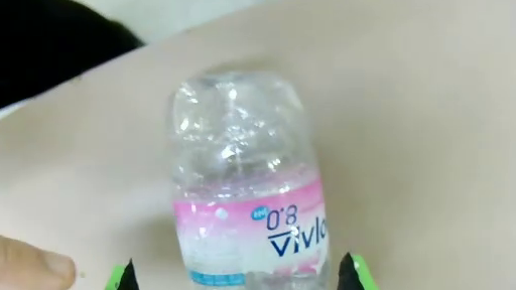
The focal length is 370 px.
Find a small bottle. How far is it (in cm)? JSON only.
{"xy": [251, 245], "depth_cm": 11.9}
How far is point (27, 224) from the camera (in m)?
0.178
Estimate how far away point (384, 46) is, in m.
0.142
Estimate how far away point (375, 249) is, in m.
0.161
